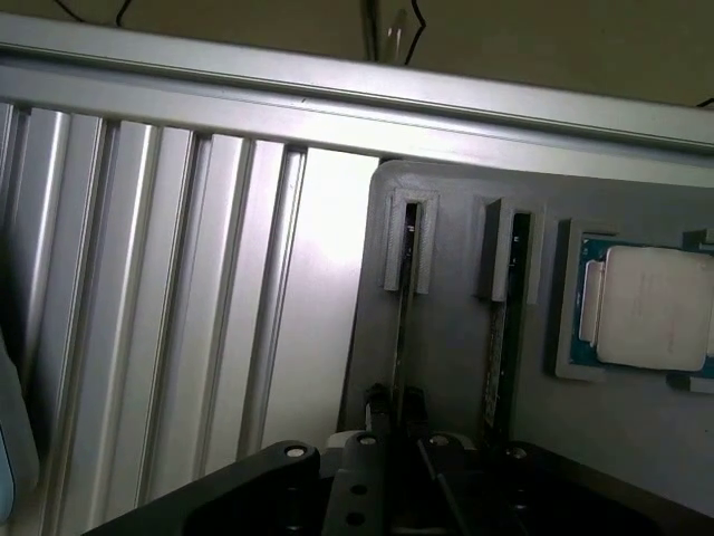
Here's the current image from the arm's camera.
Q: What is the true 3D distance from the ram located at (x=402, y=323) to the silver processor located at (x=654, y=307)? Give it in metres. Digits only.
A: 0.089
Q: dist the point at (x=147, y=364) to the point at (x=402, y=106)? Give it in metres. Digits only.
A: 0.151
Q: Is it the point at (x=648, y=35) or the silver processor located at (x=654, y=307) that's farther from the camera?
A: point at (x=648, y=35)
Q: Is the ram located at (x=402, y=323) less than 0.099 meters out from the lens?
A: No
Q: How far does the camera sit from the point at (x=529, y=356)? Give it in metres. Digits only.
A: 0.168
